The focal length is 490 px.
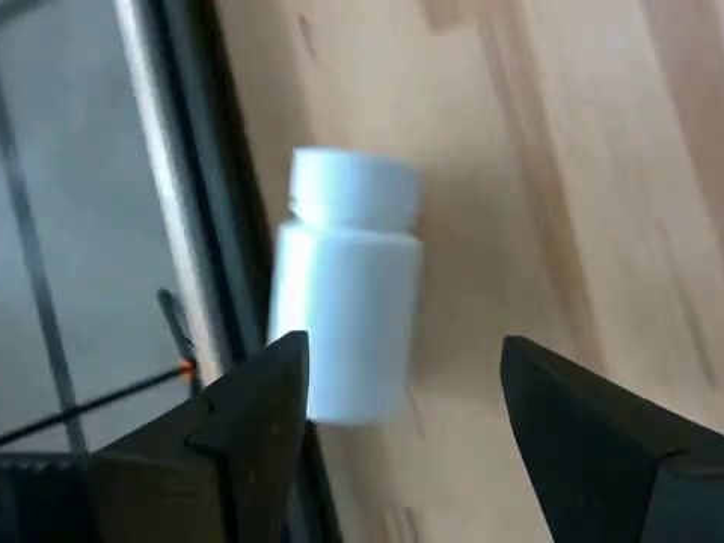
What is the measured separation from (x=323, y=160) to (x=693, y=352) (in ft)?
0.362

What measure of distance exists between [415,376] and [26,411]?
1.792m

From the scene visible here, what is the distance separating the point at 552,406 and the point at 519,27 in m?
0.108

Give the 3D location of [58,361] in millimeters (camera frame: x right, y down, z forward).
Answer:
(-912, 269, 1465)

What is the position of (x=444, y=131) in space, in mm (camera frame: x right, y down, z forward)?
(25, -42, 148)

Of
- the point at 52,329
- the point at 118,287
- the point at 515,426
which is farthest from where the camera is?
the point at 52,329

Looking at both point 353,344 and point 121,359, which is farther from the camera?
point 121,359

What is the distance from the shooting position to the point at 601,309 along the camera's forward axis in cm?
13.6

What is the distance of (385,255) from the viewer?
12.7 cm

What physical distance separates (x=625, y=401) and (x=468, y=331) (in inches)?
3.06

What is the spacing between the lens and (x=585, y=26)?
0.430 feet

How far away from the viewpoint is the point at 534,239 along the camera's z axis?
141 mm

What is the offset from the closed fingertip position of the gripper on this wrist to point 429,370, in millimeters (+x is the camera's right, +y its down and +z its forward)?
(10, 12, 47)

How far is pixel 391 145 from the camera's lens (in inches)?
6.06

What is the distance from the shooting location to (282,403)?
0.083m

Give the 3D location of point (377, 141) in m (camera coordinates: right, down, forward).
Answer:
(0.005, -0.041, 0.156)

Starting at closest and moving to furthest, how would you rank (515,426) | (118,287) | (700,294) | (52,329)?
(515,426)
(700,294)
(118,287)
(52,329)

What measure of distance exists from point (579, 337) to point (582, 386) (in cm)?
6.6

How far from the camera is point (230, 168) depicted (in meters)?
0.169

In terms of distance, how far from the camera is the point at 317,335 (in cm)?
12.7

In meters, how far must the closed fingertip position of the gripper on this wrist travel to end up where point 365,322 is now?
0.022

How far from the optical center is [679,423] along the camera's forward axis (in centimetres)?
6.7

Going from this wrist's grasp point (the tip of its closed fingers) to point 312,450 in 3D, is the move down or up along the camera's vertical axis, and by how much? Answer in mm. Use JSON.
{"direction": "down", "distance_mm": 43}

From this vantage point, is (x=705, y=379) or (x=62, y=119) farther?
(x=62, y=119)

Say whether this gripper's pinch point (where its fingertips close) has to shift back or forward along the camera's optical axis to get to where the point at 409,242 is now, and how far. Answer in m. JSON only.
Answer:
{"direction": "forward", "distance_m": 0.022}

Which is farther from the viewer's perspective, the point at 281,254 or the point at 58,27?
the point at 58,27
